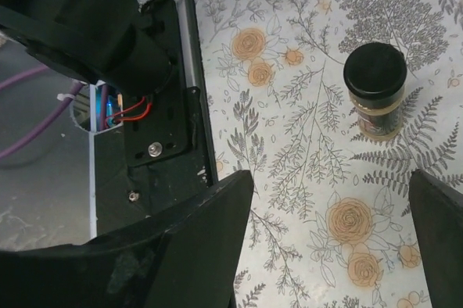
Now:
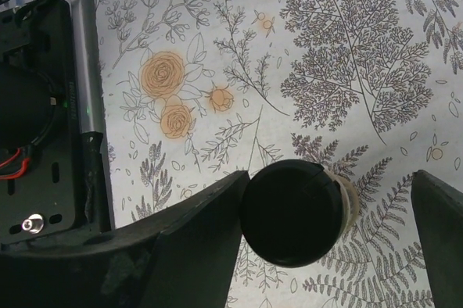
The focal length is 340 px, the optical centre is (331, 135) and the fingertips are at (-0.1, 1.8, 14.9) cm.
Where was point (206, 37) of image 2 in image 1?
[280, 17]
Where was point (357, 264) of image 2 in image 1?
[403, 161]
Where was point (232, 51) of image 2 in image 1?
[301, 25]
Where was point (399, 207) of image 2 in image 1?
[430, 119]
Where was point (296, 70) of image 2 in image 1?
[349, 35]
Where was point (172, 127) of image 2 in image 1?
[257, 79]
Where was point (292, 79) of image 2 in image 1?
[346, 40]
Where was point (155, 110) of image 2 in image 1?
[243, 68]
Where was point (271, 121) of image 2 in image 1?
[333, 69]
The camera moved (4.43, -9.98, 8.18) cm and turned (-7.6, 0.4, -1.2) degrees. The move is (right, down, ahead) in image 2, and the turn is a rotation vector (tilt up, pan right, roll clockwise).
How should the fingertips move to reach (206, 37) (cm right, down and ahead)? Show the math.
Same point in image 1: (280, 17)
Lens distortion: small
Corrected for the turn = (280, 17) rotated by (7.6, -0.4, 1.2) degrees = (278, -38)
Disparity in y = -38 − 37 = -75 px
Pixels from centre = -38 − 135 = -173 px
Depth = (focal length × move down − pixels from centre × move ahead) ÷ disparity = (340 × (-9.98) − (-173) × 8.18) ÷ (-75) = (-3393.2 − (-1415.14)) ÷ (-75) = -1978.06 ÷ (-75) = 26.4 cm
Right of the camera ≈ -9.8 cm
Down from the camera ≈ -7.7 cm
Offset = (right, down, depth) − fingertips = (-9.8, -7.7, 26.4) − (-0.1, 1.8, 14.9) = (-9.7, -9.5, 11.5) cm
Between the fingers? no
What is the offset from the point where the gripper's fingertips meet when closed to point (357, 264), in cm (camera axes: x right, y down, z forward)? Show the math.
Same point in image 1: (403, 161)
Lens distortion: small
Corrected for the turn = (403, 161) rotated by (7.6, -0.4, 1.2) degrees = (400, 117)
Disparity in y = 117 − 264 = -147 px
Pixels from centre = 117 − 135 = -18 px
Depth = (focal length × move down − pixels from centre × move ahead) ÷ disparity = (340 × (-9.98) − (-18) × 8.18) ÷ (-147) = (-3393.2 − (-147.24)) ÷ (-147) = -3245.96 ÷ (-147) = 22.1 cm
Right of the camera = (x − centre x) × depth ÷ focal length = (357 − 331) × 22.1 ÷ 340 = 1.7 cm
Down from the camera = (y − centre y) × depth ÷ focal length = (264 − 135) × 22.1 ÷ 340 = 8.4 cm
Offset = (right, down, depth) − fingertips = (1.7, 8.4, 22.1) − (-0.1, 1.8, 14.9) = (1.8, 6.6, 7.2) cm
Between the fingers? no
